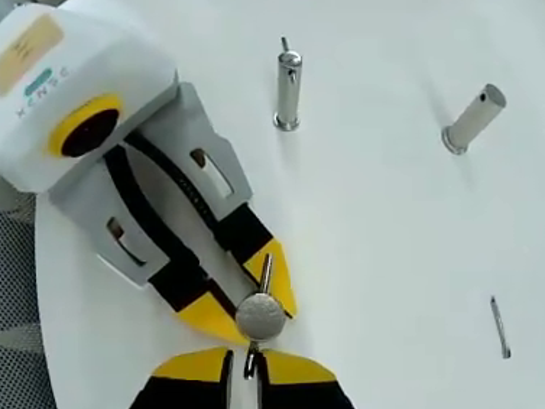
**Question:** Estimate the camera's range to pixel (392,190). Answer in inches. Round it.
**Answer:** 8 in

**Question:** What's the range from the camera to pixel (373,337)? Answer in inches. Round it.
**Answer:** 7 in

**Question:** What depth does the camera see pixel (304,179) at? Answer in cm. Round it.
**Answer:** 20 cm

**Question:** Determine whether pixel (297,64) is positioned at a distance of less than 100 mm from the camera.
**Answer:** no

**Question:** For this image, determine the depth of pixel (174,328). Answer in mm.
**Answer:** 166 mm

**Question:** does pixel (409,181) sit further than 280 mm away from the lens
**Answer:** no

